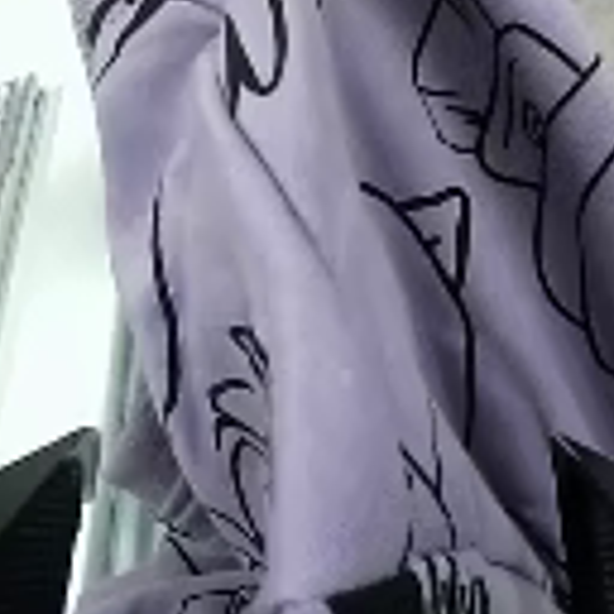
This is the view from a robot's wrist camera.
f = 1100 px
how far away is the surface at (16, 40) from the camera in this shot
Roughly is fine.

891 millimeters

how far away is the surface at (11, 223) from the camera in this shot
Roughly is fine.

701 millimeters

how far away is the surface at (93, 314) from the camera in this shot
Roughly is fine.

619 millimeters

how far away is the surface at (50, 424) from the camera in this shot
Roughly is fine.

569 millimeters

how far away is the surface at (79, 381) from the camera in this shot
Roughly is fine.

584 millimeters

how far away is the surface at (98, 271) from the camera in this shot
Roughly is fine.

644 millimeters

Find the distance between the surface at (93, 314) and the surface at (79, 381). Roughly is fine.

49 millimeters

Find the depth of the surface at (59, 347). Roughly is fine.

609 millimeters

